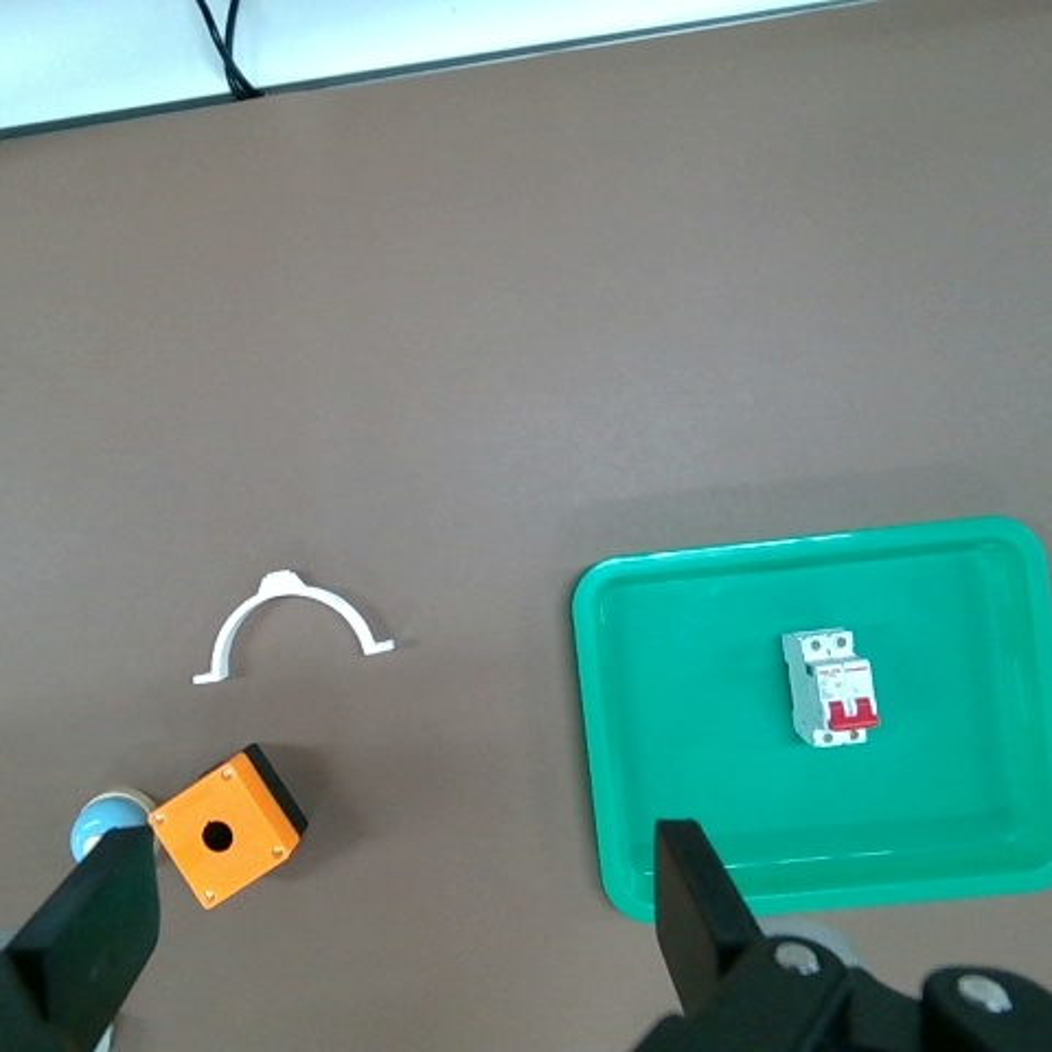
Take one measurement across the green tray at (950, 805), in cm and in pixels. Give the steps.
Physical size: about 26.1 cm
Edge pixels: (806, 538), (845, 906)
Size in the image = sqrt((845 - 806)^2 + (906 - 538)^2) = 370 px
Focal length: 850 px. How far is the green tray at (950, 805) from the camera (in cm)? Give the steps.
Distance = focal length * physical size / size in the image = 850 * 26.1 / 370 = 60.0 cm
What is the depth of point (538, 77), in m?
0.64
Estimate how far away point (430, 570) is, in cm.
63.8
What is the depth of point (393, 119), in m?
0.64
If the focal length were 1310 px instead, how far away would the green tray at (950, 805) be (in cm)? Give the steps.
Distance = focal length * physical size / size in the image = 1310 * 26.1 / 370 = 92.4 cm
